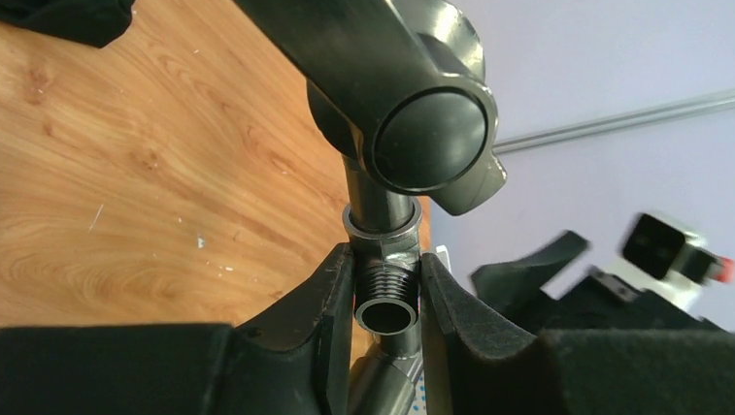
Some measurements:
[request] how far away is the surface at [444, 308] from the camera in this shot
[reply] Around 3.6 in.
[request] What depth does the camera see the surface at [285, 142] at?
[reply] Roughly 21.1 in.
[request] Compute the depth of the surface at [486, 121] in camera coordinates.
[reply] Roughly 3.8 in.
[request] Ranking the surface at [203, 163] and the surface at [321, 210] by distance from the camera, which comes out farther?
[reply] The surface at [321, 210].
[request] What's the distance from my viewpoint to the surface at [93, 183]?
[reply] 12.4 in.
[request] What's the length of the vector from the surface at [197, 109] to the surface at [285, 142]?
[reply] About 5.3 in, straight-line.
